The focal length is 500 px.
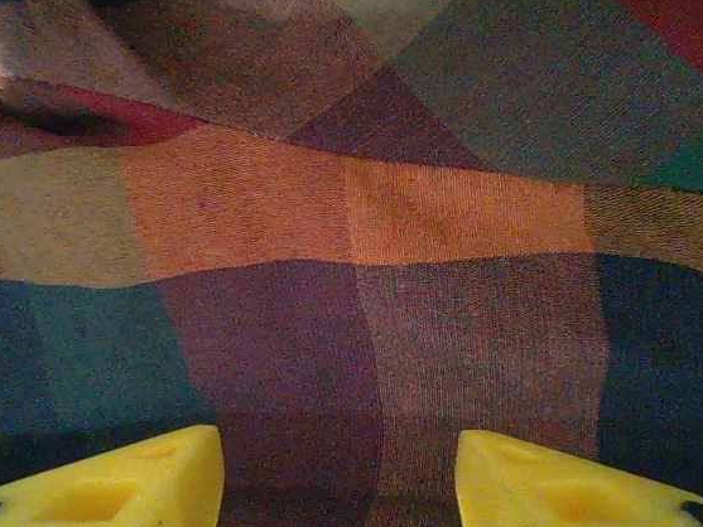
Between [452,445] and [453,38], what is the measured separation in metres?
0.092

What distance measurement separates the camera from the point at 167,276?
0.406 ft

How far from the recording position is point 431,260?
0.372 ft

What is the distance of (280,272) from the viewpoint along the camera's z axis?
119 mm

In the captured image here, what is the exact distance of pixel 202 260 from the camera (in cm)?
12.1

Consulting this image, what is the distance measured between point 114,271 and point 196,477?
0.225 feet

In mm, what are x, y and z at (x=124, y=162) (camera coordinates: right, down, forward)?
(-55, -25, 118)

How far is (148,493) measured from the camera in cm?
6.5

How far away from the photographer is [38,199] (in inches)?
4.90

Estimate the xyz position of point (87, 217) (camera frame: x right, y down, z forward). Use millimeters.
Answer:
(-67, -12, 123)

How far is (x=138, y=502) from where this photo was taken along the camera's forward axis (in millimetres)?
63

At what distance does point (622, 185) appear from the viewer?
4.02 inches

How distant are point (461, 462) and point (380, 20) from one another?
0.090 metres

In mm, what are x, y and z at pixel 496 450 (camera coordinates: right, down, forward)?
(23, 30, 80)

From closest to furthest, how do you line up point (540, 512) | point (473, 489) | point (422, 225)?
point (540, 512) < point (473, 489) < point (422, 225)

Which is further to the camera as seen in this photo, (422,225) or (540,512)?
(422,225)

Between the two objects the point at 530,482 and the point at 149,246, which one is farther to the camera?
the point at 149,246

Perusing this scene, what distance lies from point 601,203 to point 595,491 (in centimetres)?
5.9

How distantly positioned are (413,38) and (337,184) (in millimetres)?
35

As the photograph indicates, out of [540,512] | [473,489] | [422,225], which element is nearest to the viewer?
[540,512]

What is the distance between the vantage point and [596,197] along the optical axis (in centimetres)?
10.4

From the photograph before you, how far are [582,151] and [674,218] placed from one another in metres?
0.022
